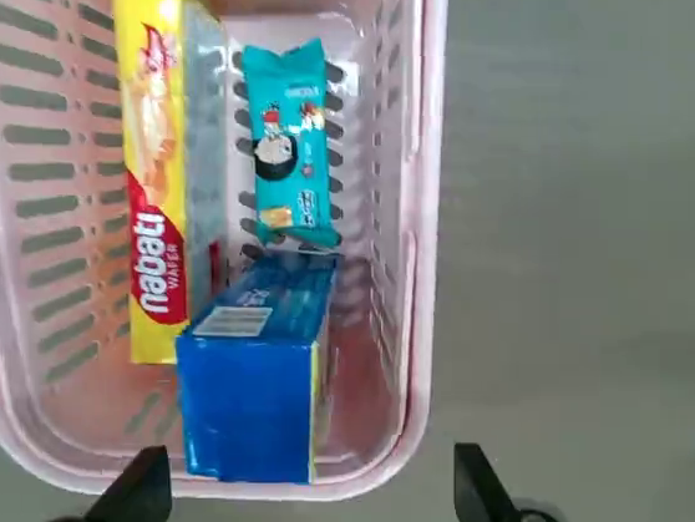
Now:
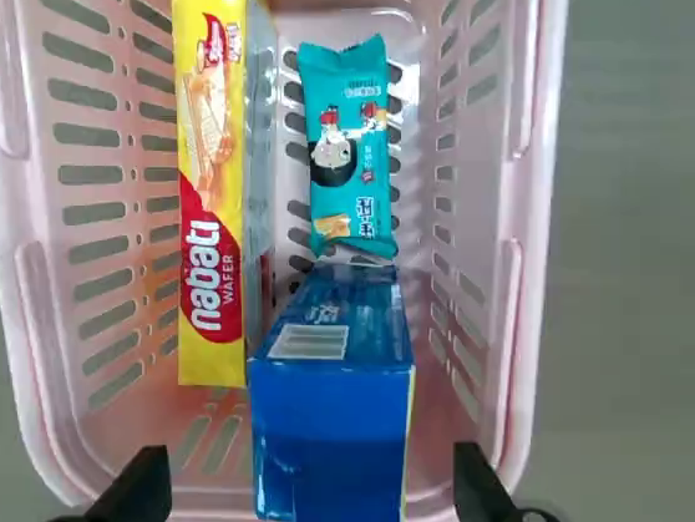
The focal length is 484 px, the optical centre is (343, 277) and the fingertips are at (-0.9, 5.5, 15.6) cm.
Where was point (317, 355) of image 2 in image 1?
[235, 332]
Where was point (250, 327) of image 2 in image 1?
[196, 309]
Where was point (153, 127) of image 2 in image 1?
[105, 125]
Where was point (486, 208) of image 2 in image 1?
[395, 203]
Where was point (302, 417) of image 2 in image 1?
[221, 387]
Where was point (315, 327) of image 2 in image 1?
[243, 308]
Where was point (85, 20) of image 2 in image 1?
[32, 28]
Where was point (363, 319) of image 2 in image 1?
[288, 301]
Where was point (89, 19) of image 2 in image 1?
[36, 26]
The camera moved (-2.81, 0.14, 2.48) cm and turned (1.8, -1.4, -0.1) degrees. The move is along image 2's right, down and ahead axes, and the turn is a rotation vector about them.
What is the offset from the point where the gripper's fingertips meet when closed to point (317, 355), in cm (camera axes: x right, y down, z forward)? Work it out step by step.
Match in image 1: (235, 332)
Lens distortion: small
With the camera's turn undone = (235, 332) rotated by (-1.8, 1.4, 0.1) degrees = (247, 347)
Disparity in x = 247 - 317 = -70 px
Pixels from centre = 247 - 343 = -96 px
Depth = (focal length * move right - pixels from centre * move ahead) / disparity = (484 * (-2.81) - (-96) * 2.48) / (-70) = (-1360.04 - (-238.08)) / (-70) = -1121.96 / (-70) = 16.0 cm
Right of the camera = (x - centre x) * depth / focal length = (317 - 343) * 16.0 / 484 = -0.9 cm
Down from the camera = (y - centre y) * depth / focal length = (355 - 277) * 16.0 / 484 = 2.6 cm
From the fingertips = (right, down, depth) - fingertips = (-0.9, 2.6, 16.0) - (-0.9, 5.5, 15.6) = (0.0, -2.9, 0.4) cm
Would the fingertips close on that exact spot? no
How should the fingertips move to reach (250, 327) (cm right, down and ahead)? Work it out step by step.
Match in image 1: (196, 309)
Lens distortion: small
With the camera's turn undone = (196, 309) rotated by (-1.8, 1.4, 0.1) degrees = (208, 324)
Disparity in x = 208 - 250 = -42 px
Pixels from centre = 208 - 343 = -135 px
Depth = (focal length * move right - pixels from centre * move ahead) / disparity = (484 * (-2.81) - (-135) * 2.48) / (-42) = (-1360.04 - (-334.8)) / (-42) = -1025.24 / (-42) = 24.4 cm
Right of the camera = (x - centre x) * depth / focal length = (250 - 343) * 24.4 / 484 = -4.7 cm
Down from the camera = (y - centre y) * depth / focal length = (327 - 277) * 24.4 / 484 = 2.5 cm
From the fingertips = (right, down, depth) - fingertips = (-4.7, 2.5, 24.4) - (-0.9, 5.5, 15.6) = (-3.8, -3.0, 8.8) cm
Would the fingertips close on that exact spot? no
